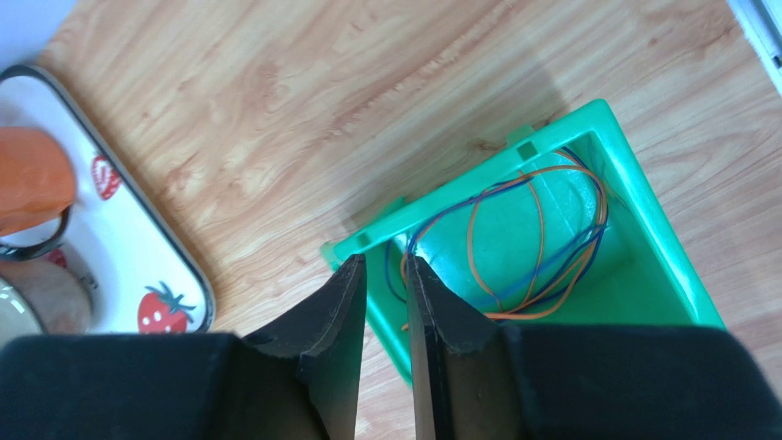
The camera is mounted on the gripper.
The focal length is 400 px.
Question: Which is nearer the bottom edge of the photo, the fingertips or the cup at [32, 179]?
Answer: The fingertips

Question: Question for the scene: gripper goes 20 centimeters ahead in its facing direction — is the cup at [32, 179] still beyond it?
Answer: Nope

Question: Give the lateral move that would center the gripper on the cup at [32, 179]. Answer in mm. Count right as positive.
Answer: -277

